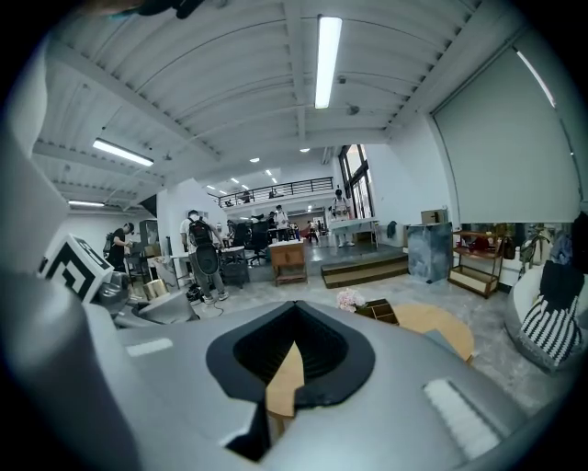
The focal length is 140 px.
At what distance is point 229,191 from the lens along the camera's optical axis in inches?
201.65

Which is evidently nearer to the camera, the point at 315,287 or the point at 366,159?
the point at 315,287

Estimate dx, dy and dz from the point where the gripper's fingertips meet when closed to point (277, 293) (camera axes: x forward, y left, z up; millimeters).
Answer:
(1915, 266, -864)

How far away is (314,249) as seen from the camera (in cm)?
378.3

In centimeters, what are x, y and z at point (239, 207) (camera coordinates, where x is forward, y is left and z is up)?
(507.8, 216.9, 102.3)

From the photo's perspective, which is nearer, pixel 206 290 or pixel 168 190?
pixel 206 290

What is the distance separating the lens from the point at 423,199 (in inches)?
69.10

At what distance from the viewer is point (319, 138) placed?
2.31m

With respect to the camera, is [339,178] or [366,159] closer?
[366,159]

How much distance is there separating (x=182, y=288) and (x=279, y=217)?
3179 mm

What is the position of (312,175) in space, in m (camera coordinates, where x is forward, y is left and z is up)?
(4.944, -0.638, 2.197)

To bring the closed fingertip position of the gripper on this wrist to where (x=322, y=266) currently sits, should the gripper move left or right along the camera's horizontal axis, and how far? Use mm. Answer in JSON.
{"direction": "right", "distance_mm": 489}

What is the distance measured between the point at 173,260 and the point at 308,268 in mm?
3174

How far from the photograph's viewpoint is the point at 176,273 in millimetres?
2685

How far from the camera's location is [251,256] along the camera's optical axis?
330.6 centimetres

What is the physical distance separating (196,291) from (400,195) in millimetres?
4221

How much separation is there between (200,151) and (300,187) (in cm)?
352.3

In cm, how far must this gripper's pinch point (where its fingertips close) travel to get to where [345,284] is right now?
206.4

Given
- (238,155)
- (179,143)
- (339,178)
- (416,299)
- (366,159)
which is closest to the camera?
(416,299)

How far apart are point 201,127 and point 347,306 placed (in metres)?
2.83

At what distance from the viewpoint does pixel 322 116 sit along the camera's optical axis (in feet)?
6.09

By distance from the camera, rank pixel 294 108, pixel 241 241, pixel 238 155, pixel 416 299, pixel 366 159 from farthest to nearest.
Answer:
pixel 366 159 > pixel 241 241 > pixel 238 155 > pixel 294 108 > pixel 416 299

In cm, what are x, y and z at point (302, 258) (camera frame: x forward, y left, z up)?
(225.9, -11.5, -39.5)

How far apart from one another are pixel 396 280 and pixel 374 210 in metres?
2.58

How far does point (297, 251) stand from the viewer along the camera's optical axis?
2.25 metres

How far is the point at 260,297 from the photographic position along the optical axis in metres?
1.95

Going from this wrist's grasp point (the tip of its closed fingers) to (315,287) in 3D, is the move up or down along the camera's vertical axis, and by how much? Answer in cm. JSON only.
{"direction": "down", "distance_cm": 77.6}
